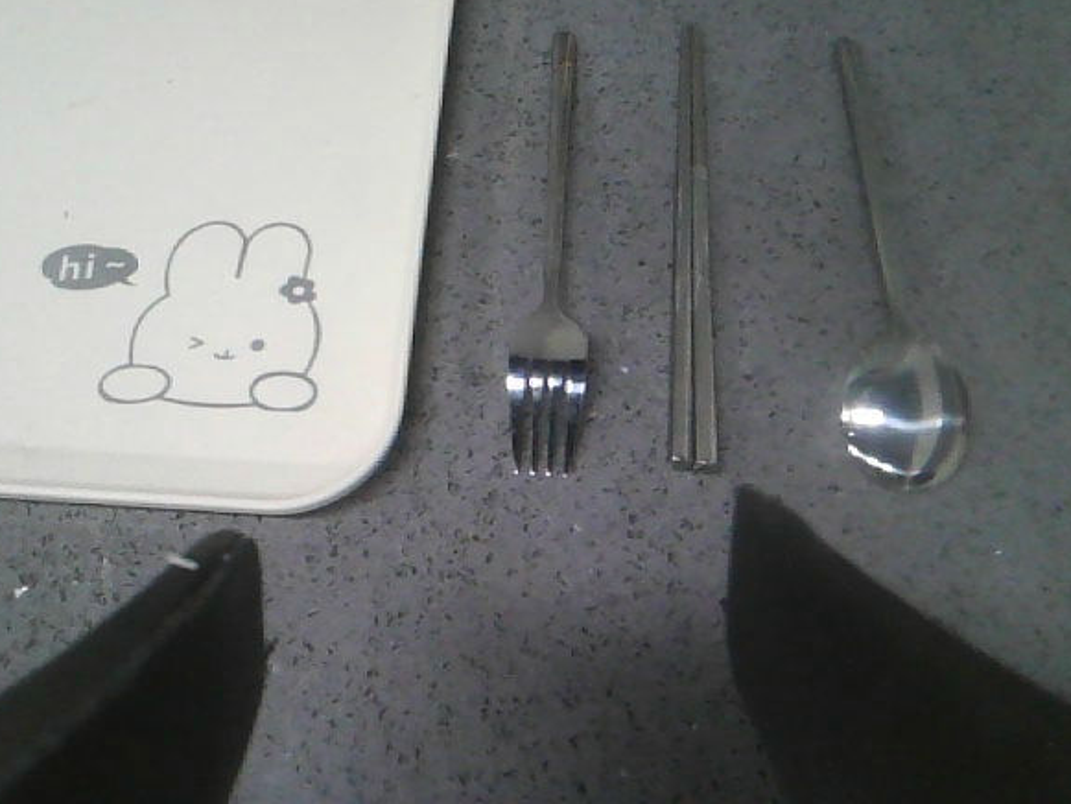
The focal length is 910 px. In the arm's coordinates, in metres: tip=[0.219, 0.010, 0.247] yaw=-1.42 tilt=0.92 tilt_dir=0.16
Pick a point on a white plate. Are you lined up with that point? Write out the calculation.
White plate: pixel (166, 122)
Where the gripper would land, going straight down: (517, 752)
Error right in the picture ≈ -0.122 m
Error up in the picture ≈ 0.214 m
Picture right, in the arm's axes = (cos(yaw), sin(yaw)) = (cos(-1.42), sin(-1.42)) = (0.150, -0.989)
Picture up, in the arm's axes = (-sin(yaw), cos(yaw)) = (0.989, 0.150)
Move = error right × picture right + error up × picture up = -0.122 × (0.150, -0.989) + 0.214 × (0.989, 0.150) = (0.193, 0.153) m
Target = tip + move = (0.219, 0.010) + (0.193, 0.153) = (0.412, 0.163) m
Length of the move = √(0.193² + 0.153²) = 0.246 m
Lined up (within 0.02 m)? 0.246 ≥ 0.02, so no
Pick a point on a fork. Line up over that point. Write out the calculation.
Fork: pixel (548, 343)
Where the gripper would land, going straight down: (517, 752)
Error right in the picture ≈ 0.013 m
Error up in the picture ≈ 0.115 m
Picture right, in the arm's axes = (cos(yaw), sin(yaw)) = (cos(-1.42), sin(-1.42)) = (0.150, -0.989)
Picture up, in the arm's axes = (-sin(yaw), cos(yaw)) = (0.989, 0.150)
Move = error right × picture right + error up × picture up = 0.013 × (0.150, -0.989) + 0.115 × (0.989, 0.150) = (0.116, 0.004) m
Target = tip + move = (0.219, 0.010) + (0.116, 0.004) = (0.335, 0.014) m
Length of the move = √(0.116² + 0.004²) = 0.116 m
Already lined up (within 0.02 m)? 0.116 ≥ 0.02, so no
